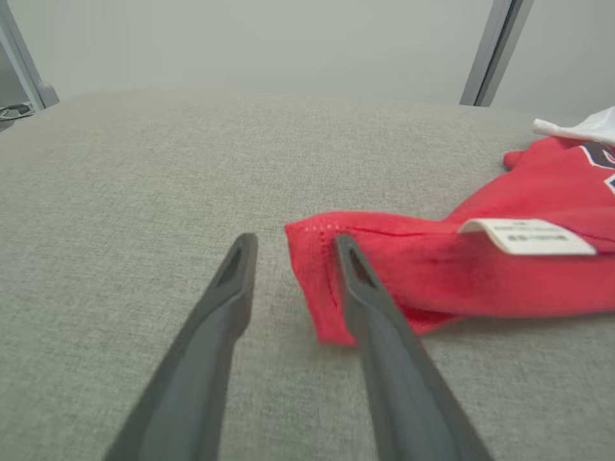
[request] Which lies at the greater depth: the point at [49, 221] or the point at [494, 408]?
A) the point at [494, 408]
B) the point at [49, 221]
[reply] B
[request] Which has more distance from the camera: the point at [599, 346] or the point at [71, 82]?
A) the point at [71, 82]
B) the point at [599, 346]
[reply] A
[request] please estimate depth for the point at [574, 283]
A) 0.136 meters
B) 0.066 meters
[reply] A
[request] Need the closer of the point at [485, 134] and the point at [102, 406] to the camera.
A) the point at [102, 406]
B) the point at [485, 134]
[reply] A
[request] Compute the norm of the vector from the point at [599, 346] to the point at [574, 283].
A) 0.034 meters
B) 0.055 meters
C) 0.021 meters
[reply] A
[request] How far are the point at [494, 408] and the point at [102, 406] from each other?
A) 0.410 meters
B) 0.664 meters
C) 0.156 meters
D) 0.253 meters
[reply] C
